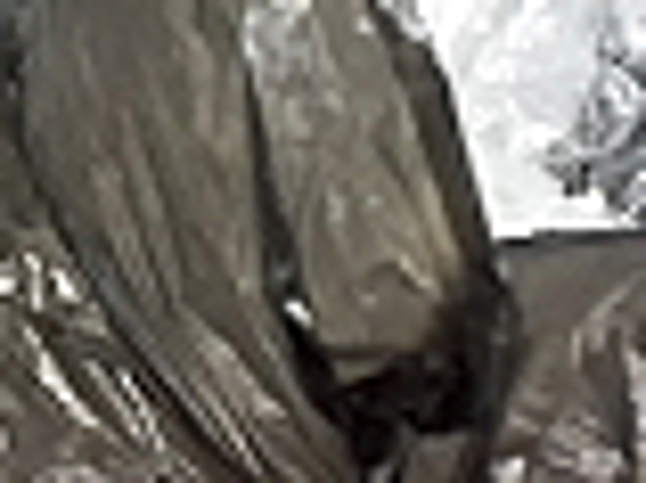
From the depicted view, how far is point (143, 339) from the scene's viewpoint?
0.13 metres

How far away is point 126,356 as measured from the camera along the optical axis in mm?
129

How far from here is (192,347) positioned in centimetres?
12.5

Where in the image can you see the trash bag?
(151, 241)

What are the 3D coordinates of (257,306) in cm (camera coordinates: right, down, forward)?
(-1.1, 1.1, 12.3)

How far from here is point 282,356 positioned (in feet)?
0.40

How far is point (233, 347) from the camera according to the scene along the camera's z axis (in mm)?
124

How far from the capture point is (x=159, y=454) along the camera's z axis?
0.416 feet

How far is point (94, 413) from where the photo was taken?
0.426ft

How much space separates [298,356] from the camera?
0.12m

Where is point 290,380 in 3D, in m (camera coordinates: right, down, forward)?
(-0.005, 0.023, 0.123)
